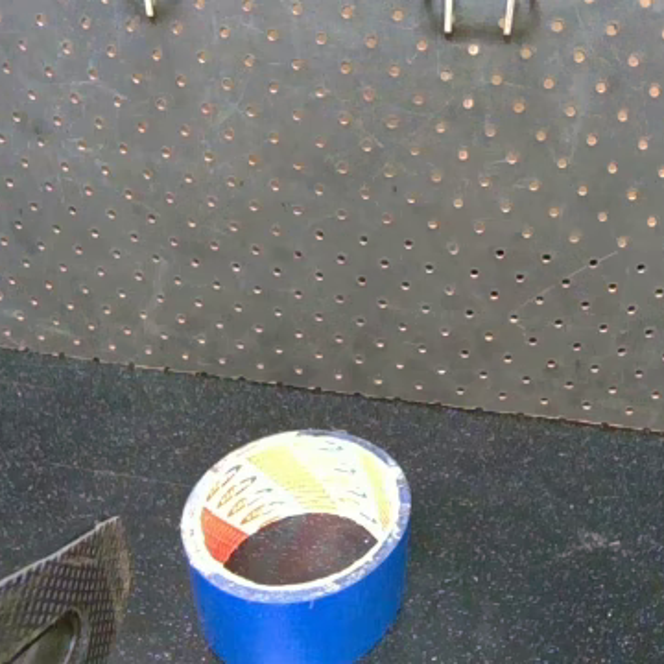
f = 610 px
Please say if the tape roll is on the left or right of the tool.
A. right B. left
Answer: B.
Approach-axis distance from fingertips to the tape roll, please.
A. 29.4 cm B. 15.0 cm
Answer: B.
Is the pegboard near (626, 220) right of the gripper or left of it?
A. left B. right
Answer: B.
Advance the TCP 15 cm along its approach direction: would it remain short of the pegboard?
A. No B. Yes
Answer: B.
